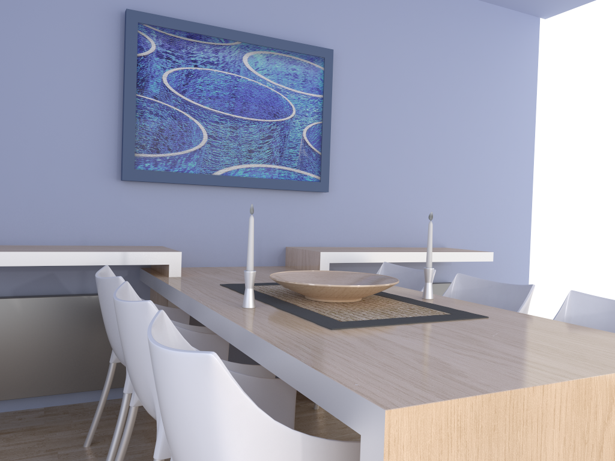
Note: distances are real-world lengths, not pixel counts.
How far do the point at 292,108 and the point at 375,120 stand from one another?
65 cm

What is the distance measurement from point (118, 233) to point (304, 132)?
1249mm

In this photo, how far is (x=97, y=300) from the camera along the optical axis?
278cm

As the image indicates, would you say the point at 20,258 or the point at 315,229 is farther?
the point at 315,229

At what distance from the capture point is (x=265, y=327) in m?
1.47

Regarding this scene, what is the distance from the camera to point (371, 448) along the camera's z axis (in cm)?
89

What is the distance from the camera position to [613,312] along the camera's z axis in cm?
185

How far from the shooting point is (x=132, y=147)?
2.84 metres

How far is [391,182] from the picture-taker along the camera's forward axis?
12.1ft

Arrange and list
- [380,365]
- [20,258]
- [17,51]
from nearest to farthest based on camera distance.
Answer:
1. [380,365]
2. [20,258]
3. [17,51]

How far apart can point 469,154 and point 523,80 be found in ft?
2.69

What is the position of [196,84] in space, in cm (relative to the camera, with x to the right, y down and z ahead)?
(-62, -82, 298)

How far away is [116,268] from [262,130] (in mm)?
1141

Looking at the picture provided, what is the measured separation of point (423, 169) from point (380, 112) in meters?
0.53

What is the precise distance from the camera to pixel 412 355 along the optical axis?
1216 mm

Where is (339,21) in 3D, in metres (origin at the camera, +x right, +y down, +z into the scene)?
(0.20, -1.35, 3.46)

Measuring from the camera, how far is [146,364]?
1.46m

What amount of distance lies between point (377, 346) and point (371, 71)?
267 cm

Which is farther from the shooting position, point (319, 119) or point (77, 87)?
point (319, 119)

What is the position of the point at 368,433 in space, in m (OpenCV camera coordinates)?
(0.10, 0.34, 0.90)

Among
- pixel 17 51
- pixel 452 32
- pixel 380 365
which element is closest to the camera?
pixel 380 365

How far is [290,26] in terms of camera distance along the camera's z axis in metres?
3.30

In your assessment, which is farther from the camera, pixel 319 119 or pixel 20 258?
pixel 319 119
